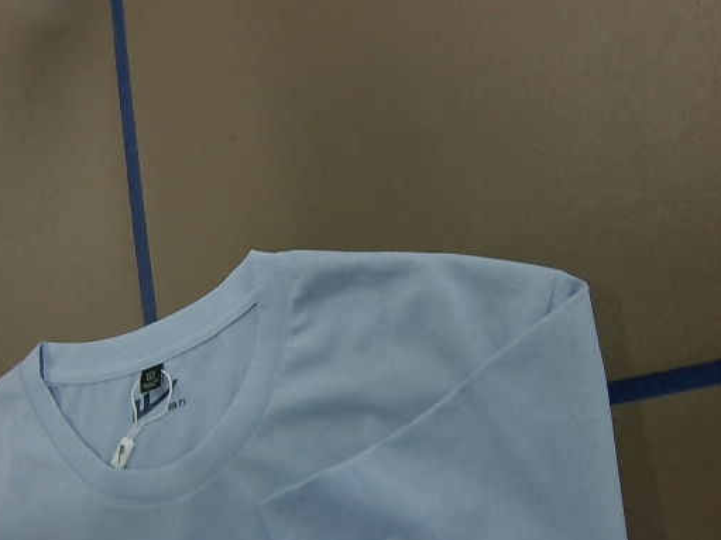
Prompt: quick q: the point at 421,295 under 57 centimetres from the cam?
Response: yep

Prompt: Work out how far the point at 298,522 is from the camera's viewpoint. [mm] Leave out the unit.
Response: 322

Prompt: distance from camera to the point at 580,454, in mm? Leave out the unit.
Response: 276

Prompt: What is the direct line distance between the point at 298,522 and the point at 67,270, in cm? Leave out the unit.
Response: 22.4

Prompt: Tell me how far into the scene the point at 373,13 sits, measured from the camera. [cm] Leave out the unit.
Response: 36.7

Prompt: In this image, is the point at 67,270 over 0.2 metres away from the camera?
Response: yep

